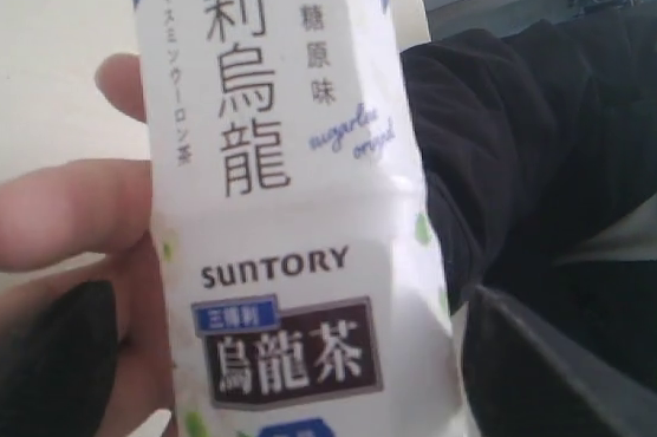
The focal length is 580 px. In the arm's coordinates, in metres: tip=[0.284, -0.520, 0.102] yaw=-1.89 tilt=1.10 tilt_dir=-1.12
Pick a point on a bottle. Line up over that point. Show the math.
Bottle: pixel (294, 220)
Spot straight below the gripper: (299, 325)
Offset right in the image ~ -0.028 m
Offset up in the image ~ 0.015 m
Image right, in the arm's axes = (cos(yaw), sin(yaw)) = (cos(-1.89), sin(-1.89)) = (-0.314, -0.949)
Image up, in the arm's axes = (-sin(yaw), cos(yaw)) = (0.949, -0.314)
Move = offset right * image right + offset up * image up = -0.028 * (-0.314, -0.949) + 0.015 * (0.949, -0.314) = (0.023, 0.022) m
Target = tip + move = (0.284, -0.520) + (0.023, 0.022) = (0.307, -0.498) m
Length of the move = sqrt(0.023**2 + 0.022**2) = 0.032 m
Lined up to begin with (within 0.02 m)? 0.032 >= 0.02, so no
